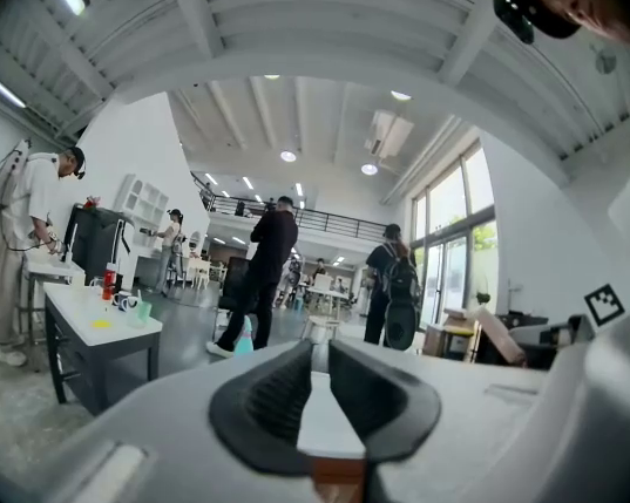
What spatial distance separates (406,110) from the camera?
359.3 cm

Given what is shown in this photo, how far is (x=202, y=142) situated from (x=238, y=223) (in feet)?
13.57

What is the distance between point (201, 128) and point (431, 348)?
917.8cm

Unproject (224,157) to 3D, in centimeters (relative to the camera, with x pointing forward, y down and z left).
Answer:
(670.2, -409.6, 392.7)

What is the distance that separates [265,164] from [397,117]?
5157 millimetres

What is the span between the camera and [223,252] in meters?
7.55

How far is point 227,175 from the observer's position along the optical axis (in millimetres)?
7039

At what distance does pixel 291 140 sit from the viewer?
6002 mm

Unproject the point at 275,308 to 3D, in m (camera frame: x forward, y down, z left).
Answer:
(3.998, 1.356, 0.937)

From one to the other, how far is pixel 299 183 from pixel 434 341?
645.7 centimetres

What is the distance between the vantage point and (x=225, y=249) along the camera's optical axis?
754.3 centimetres

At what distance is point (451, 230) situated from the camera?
3.38 m

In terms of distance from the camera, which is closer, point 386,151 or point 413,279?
point 413,279

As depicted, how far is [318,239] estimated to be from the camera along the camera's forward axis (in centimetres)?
612.7

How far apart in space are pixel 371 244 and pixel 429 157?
3.30m

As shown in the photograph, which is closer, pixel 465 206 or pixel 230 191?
pixel 465 206

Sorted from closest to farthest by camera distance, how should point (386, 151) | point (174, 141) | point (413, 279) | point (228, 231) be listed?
point (413, 279), point (174, 141), point (386, 151), point (228, 231)

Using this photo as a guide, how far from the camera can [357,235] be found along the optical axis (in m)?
6.34

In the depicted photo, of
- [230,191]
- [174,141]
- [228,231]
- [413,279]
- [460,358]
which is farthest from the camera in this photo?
[230,191]

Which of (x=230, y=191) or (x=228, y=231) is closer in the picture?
(x=228, y=231)

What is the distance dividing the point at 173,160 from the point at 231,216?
11.110 feet

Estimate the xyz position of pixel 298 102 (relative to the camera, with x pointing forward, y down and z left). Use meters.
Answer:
(4.203, -4.293, 0.474)

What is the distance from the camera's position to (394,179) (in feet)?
20.78
